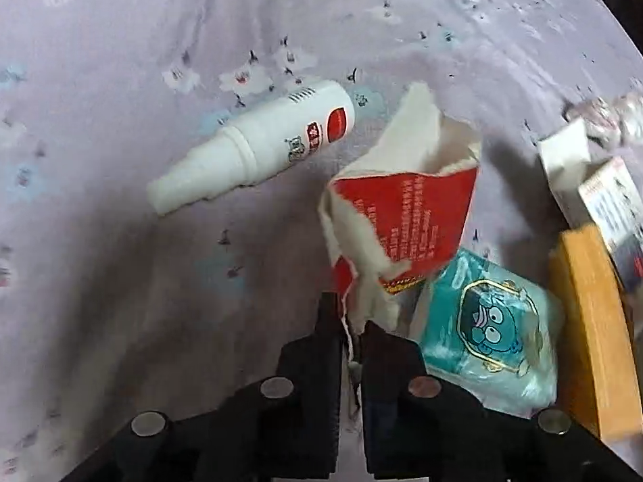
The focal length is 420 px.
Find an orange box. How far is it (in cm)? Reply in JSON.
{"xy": [596, 328], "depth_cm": 15.4}
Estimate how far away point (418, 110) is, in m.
0.104
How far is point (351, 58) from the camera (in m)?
0.250
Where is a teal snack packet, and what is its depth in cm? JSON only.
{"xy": [495, 335], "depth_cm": 15.8}
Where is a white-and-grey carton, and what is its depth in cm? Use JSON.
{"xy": [616, 220], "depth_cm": 18.4}
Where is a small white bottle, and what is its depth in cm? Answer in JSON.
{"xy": [258, 149], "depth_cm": 16.8}
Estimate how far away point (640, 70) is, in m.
0.470
